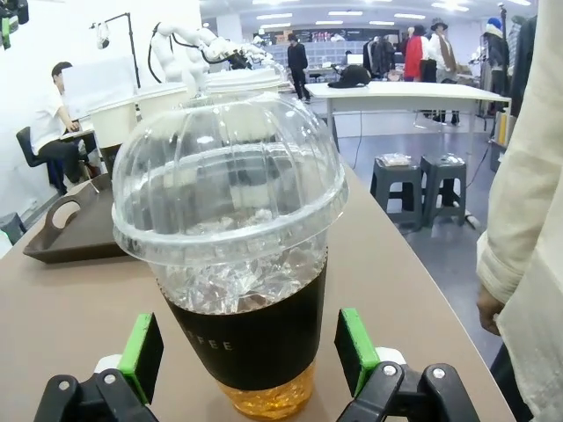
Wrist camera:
Given the surface at x=292, y=238 and the surface at x=352, y=263, return the one closer to the camera. Answer in a sentence.
The surface at x=292, y=238 is closer to the camera.
Now find how far the surface at x=292, y=238 is from the surface at x=297, y=385. Measure in cm. Answer in a sentence.
That's roughly 10.1 cm.
Measure the straight-line distance from the surface at x=240, y=17 to the surface at x=464, y=394. Measure in cm. Answer in a sentence.
I'd say 599.2 cm.
